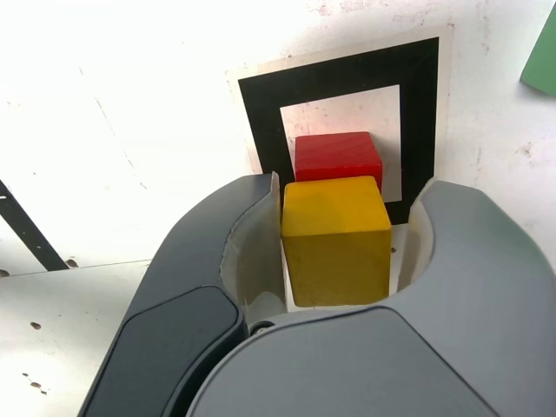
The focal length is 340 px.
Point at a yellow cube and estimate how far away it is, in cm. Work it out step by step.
Pixel: (336, 234)
Opposite edges: (284, 247), (390, 238)
Size in pixels = √((390 - 284)² + (247 - 238)²) = 106 px
Physical size ≈ 3.7 cm
Distance = focal length · physical size / size in pixels = 340 · 3.7 / 106 = 11.9 cm
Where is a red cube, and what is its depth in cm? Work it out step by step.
Pixel: (336, 155)
Opposite edges: (295, 161), (380, 161)
Size in pixels = 380 - 295 = 85 px
Physical size ≈ 3.9 cm
Distance = focal length · physical size / size in pixels = 340 · 3.9 / 85 = 15.6 cm
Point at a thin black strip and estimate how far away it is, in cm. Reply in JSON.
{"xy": [12, 212], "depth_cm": 23.3}
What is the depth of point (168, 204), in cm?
22.0
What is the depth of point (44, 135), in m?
0.199
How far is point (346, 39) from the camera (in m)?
0.159
